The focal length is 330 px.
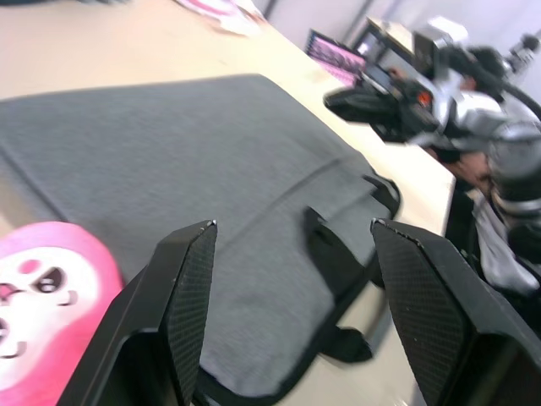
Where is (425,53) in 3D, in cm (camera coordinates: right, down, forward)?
(15.5, -14.6, 32.6)

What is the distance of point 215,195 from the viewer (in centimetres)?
26.3

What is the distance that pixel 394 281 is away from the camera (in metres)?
0.09

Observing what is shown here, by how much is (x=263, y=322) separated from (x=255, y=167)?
14.8 cm

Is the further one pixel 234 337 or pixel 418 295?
pixel 234 337

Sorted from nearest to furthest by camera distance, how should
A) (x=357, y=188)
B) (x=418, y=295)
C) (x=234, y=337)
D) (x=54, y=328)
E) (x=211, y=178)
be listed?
(x=418, y=295), (x=54, y=328), (x=234, y=337), (x=211, y=178), (x=357, y=188)

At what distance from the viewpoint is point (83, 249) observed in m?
0.17

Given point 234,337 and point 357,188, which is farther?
point 357,188

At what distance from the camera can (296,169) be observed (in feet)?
1.11

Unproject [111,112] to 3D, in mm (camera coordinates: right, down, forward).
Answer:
(-133, -75, 282)

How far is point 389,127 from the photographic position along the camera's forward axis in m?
0.35

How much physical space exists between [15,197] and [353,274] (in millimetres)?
246

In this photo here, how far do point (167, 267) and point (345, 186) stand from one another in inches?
12.41

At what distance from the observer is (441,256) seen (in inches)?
2.73

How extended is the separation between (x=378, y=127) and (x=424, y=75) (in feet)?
0.22

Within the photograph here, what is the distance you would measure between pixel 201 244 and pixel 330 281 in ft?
0.63

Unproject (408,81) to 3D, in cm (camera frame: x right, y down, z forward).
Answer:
(14.3, -12.2, 33.7)

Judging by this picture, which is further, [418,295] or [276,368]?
[276,368]

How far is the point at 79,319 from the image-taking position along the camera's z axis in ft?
0.50

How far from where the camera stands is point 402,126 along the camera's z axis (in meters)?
0.34

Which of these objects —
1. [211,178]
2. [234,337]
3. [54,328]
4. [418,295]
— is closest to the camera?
[418,295]

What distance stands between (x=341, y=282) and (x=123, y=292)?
0.714 ft

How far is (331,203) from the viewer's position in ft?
1.07
